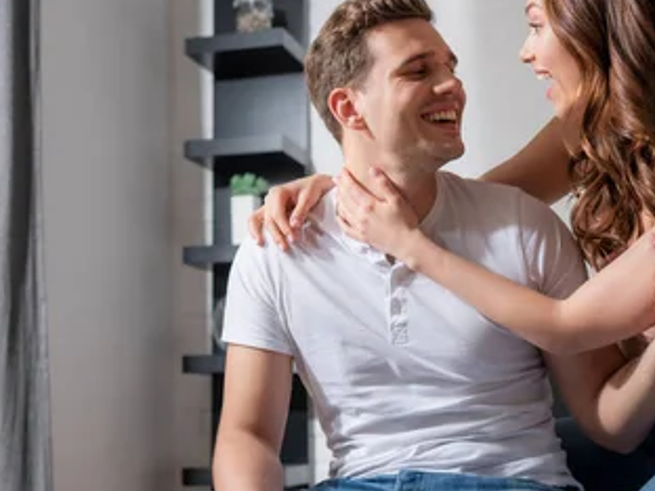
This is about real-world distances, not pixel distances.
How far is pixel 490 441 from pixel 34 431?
1116 millimetres

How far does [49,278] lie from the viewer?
297 centimetres

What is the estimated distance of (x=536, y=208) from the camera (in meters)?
1.72

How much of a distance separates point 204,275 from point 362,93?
188cm

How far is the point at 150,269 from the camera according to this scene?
3.49 metres

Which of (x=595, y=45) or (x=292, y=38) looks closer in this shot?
(x=595, y=45)

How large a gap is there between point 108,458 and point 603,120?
6.45 feet

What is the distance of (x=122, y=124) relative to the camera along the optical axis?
3.38 metres

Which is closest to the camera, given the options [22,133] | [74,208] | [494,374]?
[494,374]

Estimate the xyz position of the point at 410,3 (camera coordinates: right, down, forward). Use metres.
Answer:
(0.12, -0.36, 1.81)

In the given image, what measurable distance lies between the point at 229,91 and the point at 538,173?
1776 mm

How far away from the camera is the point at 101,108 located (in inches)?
129

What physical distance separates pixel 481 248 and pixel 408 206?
0.37 feet

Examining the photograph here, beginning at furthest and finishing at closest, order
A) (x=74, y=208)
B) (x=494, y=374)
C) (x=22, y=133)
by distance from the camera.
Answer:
(x=74, y=208), (x=22, y=133), (x=494, y=374)

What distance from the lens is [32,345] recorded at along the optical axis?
7.93 feet

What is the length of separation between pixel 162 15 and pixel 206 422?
122cm

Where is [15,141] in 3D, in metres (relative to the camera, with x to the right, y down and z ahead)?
(-0.63, -0.21, 2.45)

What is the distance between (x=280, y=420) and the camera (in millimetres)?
1645

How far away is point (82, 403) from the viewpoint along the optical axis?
3091mm

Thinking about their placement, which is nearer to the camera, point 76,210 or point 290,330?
point 290,330

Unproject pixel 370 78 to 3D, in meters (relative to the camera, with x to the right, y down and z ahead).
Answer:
(0.06, -0.24, 1.78)

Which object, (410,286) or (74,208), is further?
(74,208)

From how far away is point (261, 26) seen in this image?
11.3 feet
